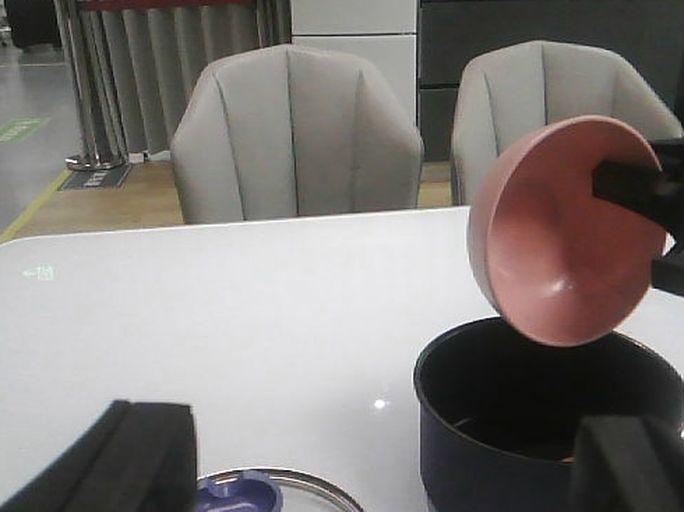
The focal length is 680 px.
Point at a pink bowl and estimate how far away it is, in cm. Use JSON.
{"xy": [561, 256], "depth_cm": 43.4}
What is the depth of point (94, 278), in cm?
78.2
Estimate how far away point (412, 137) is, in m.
1.332
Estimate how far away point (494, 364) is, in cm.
51.5
